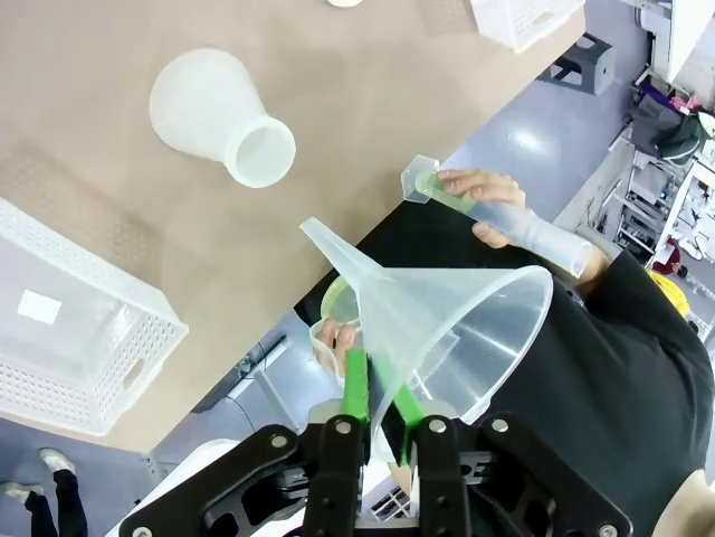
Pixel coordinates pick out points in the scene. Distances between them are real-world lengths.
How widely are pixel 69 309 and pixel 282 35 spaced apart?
0.382 m

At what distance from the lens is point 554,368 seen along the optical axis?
1.536ft

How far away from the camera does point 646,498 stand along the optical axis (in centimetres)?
33.5

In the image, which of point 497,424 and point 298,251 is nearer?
point 497,424

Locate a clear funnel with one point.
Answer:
(447, 324)

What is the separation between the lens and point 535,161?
2616 mm

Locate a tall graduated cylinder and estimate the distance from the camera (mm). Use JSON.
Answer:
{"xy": [503, 218], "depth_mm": 452}

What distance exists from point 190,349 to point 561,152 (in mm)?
3104

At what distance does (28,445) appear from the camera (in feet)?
4.582

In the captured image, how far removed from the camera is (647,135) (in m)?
3.007

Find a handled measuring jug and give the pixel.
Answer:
[333, 305]

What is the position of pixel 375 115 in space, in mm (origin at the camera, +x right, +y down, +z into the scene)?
(23, -202, 495)

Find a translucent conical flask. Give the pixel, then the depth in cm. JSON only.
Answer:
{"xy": [223, 118], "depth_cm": 25.2}

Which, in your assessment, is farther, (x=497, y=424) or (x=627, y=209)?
(x=627, y=209)

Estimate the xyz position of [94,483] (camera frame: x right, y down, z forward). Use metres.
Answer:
(-1.614, 1.290, 1.856)

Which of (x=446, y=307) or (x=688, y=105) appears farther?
(x=688, y=105)

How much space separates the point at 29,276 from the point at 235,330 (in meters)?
0.305

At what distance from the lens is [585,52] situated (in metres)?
1.551

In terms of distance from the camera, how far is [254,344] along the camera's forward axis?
2.012 ft

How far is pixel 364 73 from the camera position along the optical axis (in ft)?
1.466

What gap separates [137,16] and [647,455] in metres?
0.706
